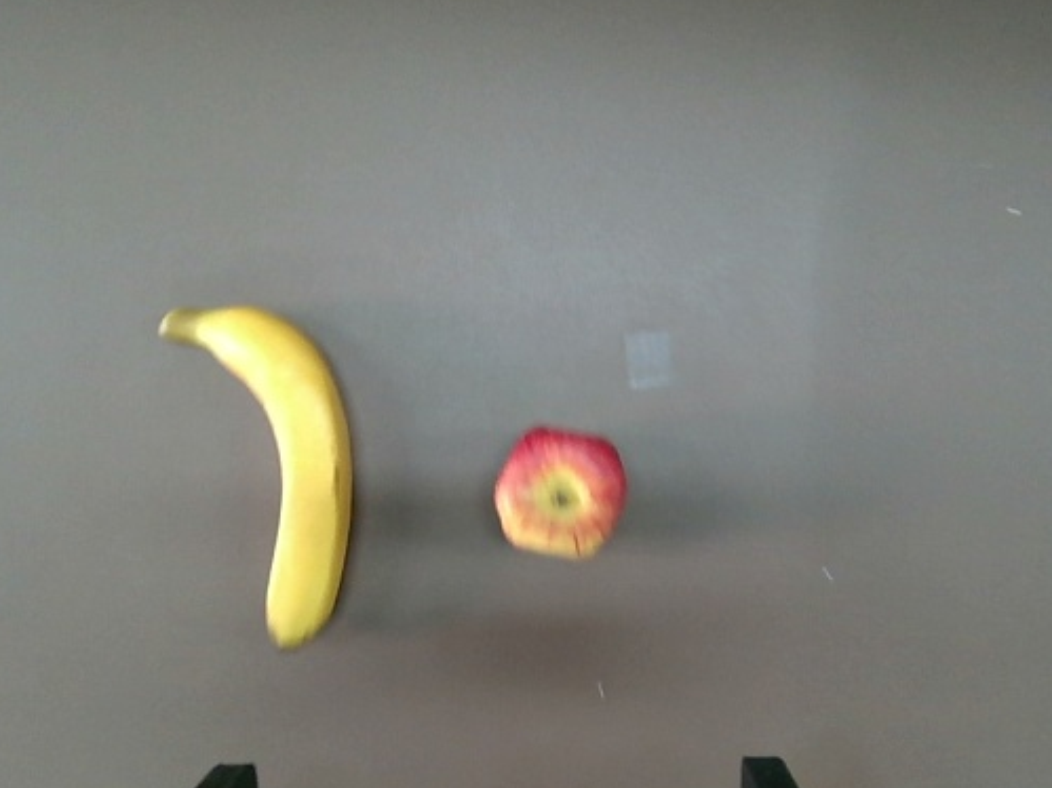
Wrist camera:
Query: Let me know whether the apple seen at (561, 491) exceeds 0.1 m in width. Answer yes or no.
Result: no
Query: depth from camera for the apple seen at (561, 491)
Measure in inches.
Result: 15.9 in
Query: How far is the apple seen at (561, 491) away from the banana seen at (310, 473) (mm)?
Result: 131 mm
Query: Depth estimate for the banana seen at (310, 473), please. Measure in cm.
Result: 42.1 cm
